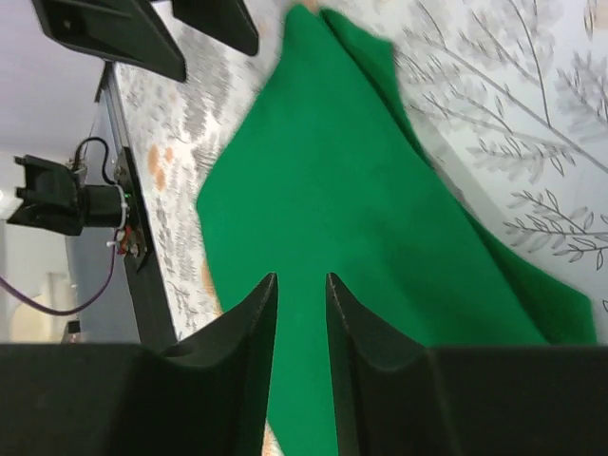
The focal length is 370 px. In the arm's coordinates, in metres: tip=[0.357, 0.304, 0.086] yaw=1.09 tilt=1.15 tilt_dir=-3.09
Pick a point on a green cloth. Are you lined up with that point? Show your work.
Green cloth: at (324, 185)
Where the gripper would land, going straight down: (390, 272)
Offset right in the picture ≈ -0.047 m
Offset up in the picture ≈ 0.050 m
Picture right, in the arm's axes = (cos(yaw), sin(yaw)) = (cos(1.09), sin(1.09)) = (0.462, 0.887)
Picture up, in the arm's axes = (-sin(yaw), cos(yaw)) = (-0.887, 0.462)
Move = offset right · picture right + offset up · picture up = -0.047 · (0.462, 0.887) + 0.050 · (-0.887, 0.462) = (-0.066, -0.019) m
Target = tip + move = (0.357, 0.304) + (-0.066, -0.019) = (0.291, 0.285) m
Distance to move = √((-0.066)² + (-0.019)²) = 0.069 m
Lined up (within 0.02 m)? 0.069 ≥ 0.02, so no
